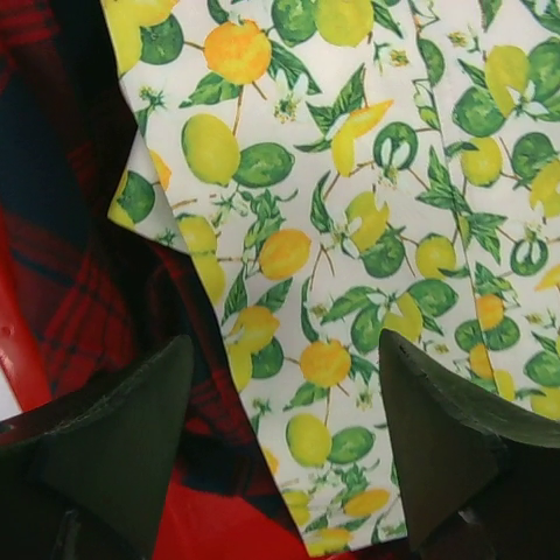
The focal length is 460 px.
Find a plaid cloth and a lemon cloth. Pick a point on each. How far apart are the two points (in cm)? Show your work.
Plaid cloth: pixel (33, 58), depth ≈ 15.7 cm
Lemon cloth: pixel (440, 172), depth ≈ 19.7 cm
Difference in the image plane ≈ 15.5 cm
Depth difference = 19.7 − 15.7 = 4.0 cm
Straight-line distance = √(difference in the image plane² + depth difference²) = √(15.5² + 4.0²) = 16.0 cm
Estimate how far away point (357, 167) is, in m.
0.192
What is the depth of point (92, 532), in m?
0.079
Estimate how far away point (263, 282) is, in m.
0.197
